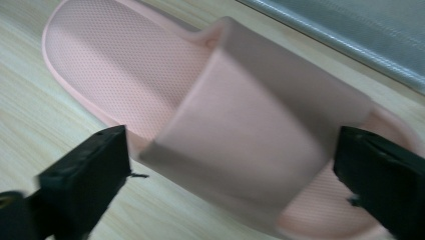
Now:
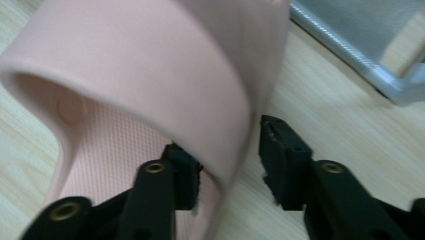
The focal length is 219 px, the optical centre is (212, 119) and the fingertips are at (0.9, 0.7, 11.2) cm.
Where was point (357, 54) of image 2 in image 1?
[408, 73]
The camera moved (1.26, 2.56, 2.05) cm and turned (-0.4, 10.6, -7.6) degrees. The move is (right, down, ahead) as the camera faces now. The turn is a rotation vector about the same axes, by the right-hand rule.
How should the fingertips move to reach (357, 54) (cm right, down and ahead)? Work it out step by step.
Match in image 1: (408, 73)
Lens distortion: small
With the camera's turn undone = (408, 73) rotated by (0.4, -10.6, 7.6) degrees = (349, 98)
Disparity in y = 98 - 54 = 44 px
Pixels from centre = 98 - 119 = -21 px
Depth = (focal length · move down - pixels from centre · move ahead) / disparity = (219 · 2.56 - (-21) · 2.05) / 44 = (560.64 - (-43.05)) / 44 = 603.69 / 44 = 13.7 cm
Right of the camera = (x - centre x) · depth / focal length = (357 - 212) · 13.7 / 219 = 9.1 cm
Down from the camera = (y - centre y) · depth / focal length = (54 - 119) · 13.7 / 219 = -4.1 cm
Offset = (right, down, depth) - fingertips = (9.1, -4.1, 13.7) - (0.9, 0.7, 11.2) = (8.2, -4.8, 2.5) cm
Between the fingers? no
